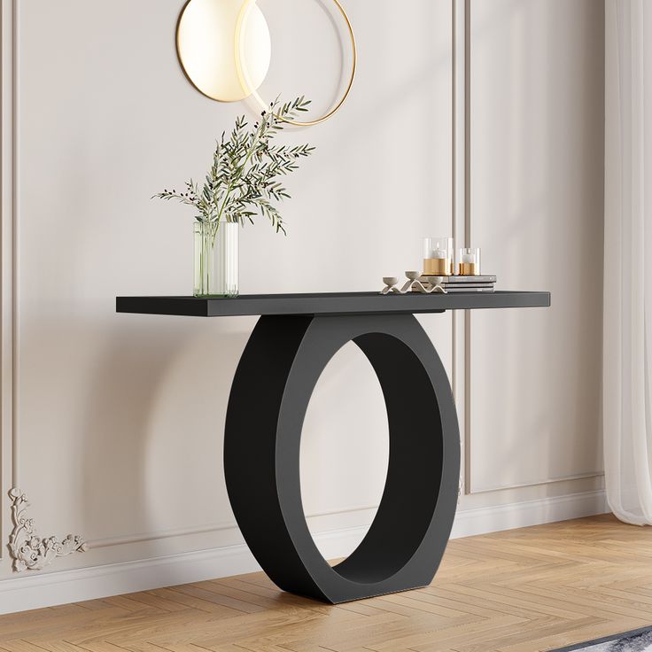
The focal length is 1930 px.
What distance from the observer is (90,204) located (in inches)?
238

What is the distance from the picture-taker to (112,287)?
241 inches

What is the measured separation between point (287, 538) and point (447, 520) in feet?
2.53

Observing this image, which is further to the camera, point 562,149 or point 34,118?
point 562,149

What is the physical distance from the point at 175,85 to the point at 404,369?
47.5 inches

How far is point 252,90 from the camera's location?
21.7 ft

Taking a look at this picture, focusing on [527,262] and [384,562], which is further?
[527,262]

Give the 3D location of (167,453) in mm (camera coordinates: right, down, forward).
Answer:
(-523, 420, 6370)

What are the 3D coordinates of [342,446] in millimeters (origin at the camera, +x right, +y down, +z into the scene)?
(61, 447, 7172)

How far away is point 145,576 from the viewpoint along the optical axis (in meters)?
6.25

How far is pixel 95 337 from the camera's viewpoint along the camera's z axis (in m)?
6.07

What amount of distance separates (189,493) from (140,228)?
0.92 meters

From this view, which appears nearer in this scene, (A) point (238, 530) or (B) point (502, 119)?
(A) point (238, 530)

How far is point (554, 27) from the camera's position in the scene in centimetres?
835

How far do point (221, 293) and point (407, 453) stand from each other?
113 cm

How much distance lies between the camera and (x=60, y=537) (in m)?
5.94

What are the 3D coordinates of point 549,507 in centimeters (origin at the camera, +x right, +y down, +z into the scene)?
(97, 79, 837)

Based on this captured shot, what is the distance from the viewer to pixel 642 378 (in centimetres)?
816

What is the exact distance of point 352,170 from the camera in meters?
7.18

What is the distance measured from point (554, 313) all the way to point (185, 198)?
2.54 metres

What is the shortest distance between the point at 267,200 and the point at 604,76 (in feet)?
8.31

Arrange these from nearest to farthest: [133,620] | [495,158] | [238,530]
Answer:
1. [133,620]
2. [238,530]
3. [495,158]

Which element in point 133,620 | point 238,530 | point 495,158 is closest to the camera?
point 133,620
